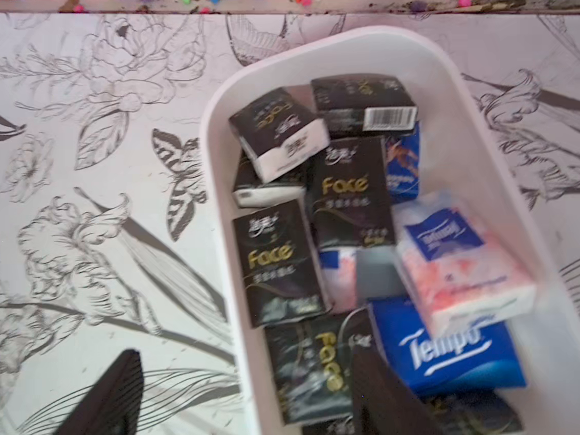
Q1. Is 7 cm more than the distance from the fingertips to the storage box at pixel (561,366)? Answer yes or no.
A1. No.

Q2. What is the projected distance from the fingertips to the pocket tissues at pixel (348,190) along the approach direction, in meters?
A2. 0.121 m.

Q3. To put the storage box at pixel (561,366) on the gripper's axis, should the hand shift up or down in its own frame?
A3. Down.

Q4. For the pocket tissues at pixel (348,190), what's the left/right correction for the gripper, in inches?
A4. Right: 2.4 in.

